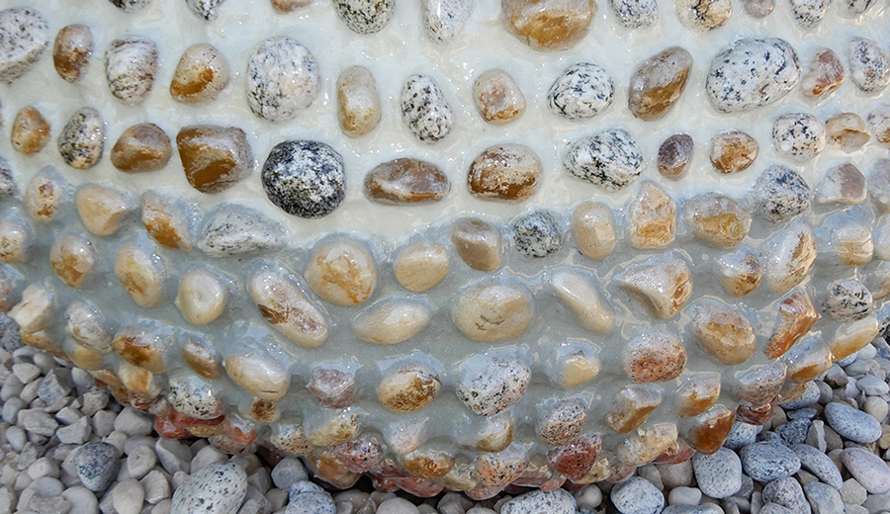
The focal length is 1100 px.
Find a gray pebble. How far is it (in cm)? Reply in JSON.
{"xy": [580, 92], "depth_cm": 47.1}
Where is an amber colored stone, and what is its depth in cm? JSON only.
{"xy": [406, 182], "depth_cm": 47.2}
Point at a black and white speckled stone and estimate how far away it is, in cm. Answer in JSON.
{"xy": [752, 74], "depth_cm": 48.1}
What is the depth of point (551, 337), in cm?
51.3
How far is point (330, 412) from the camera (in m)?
0.532
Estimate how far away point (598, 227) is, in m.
0.486
